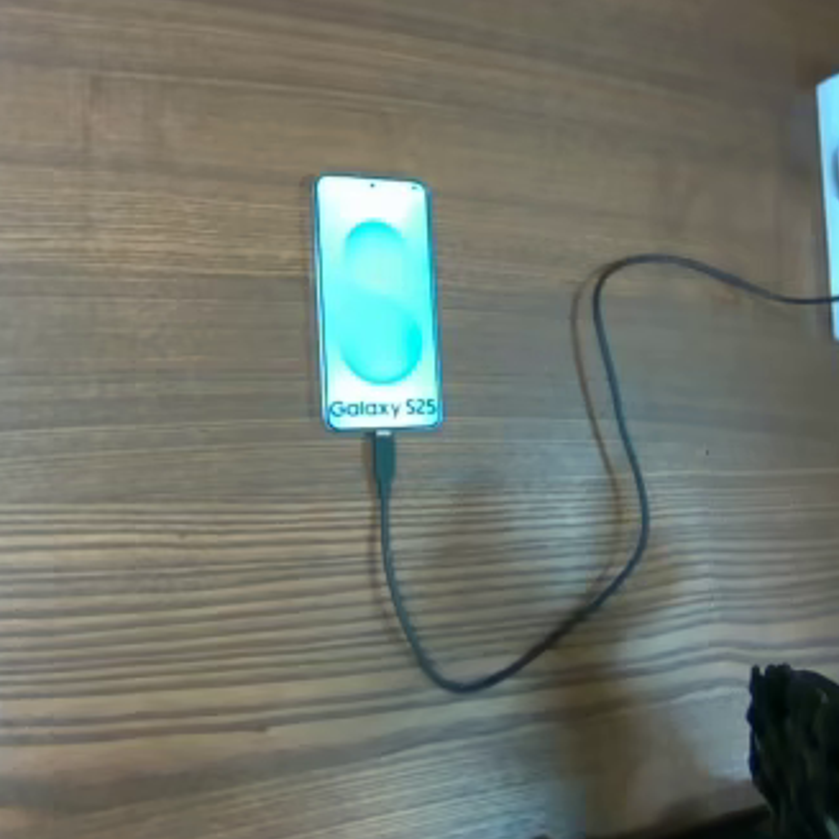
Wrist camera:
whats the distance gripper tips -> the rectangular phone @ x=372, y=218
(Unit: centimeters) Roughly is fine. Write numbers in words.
Forty-one centimetres.
